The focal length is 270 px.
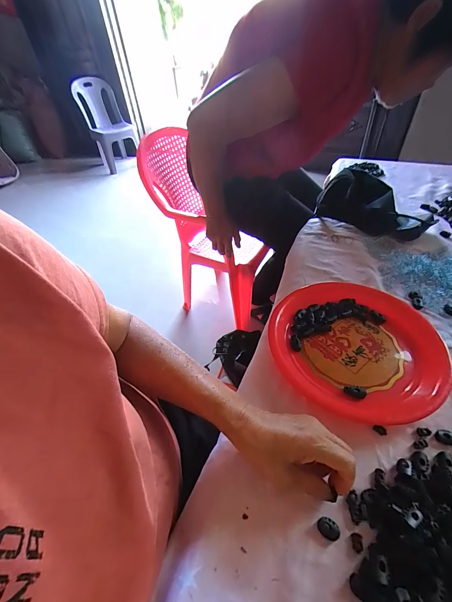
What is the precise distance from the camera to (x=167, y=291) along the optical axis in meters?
1.723

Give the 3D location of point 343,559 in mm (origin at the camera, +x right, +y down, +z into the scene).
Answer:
(118, 260, 275)

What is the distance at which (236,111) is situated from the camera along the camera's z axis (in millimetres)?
569

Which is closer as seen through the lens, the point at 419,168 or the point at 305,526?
the point at 305,526

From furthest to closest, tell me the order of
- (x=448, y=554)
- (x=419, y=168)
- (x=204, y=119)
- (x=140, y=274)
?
(x=140, y=274)
(x=419, y=168)
(x=204, y=119)
(x=448, y=554)

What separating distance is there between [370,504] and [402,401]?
13.7cm

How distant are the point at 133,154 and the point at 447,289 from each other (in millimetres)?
2505

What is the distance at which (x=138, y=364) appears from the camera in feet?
1.183

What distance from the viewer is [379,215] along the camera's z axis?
0.653 meters

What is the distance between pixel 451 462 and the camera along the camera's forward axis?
1.046ft

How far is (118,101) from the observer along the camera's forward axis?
7.070 ft

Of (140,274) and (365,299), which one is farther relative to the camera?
(140,274)

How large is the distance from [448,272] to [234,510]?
1.851 ft

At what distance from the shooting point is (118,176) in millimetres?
2179

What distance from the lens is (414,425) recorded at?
355 mm

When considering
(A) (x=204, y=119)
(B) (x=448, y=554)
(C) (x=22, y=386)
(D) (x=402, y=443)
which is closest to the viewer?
(C) (x=22, y=386)

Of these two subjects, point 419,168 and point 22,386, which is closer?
point 22,386

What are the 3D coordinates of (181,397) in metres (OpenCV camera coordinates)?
(-0.058, 0.126, 0.355)

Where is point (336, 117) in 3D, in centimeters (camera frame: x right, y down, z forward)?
(24.7, -41.1, 61.2)

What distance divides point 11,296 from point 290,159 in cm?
73.5

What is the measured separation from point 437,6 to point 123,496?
84.2 centimetres

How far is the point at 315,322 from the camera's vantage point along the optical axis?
1.564ft

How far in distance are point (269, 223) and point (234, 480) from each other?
2.401 ft
